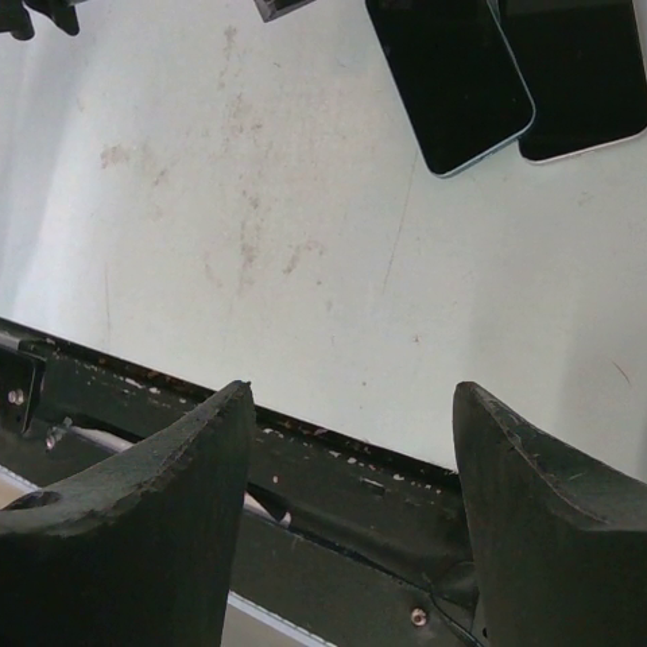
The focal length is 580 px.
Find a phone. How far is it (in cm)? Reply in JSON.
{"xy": [461, 88], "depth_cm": 35.0}
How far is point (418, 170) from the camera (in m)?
0.37
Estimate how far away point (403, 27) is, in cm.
37.0
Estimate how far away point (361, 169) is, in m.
0.39
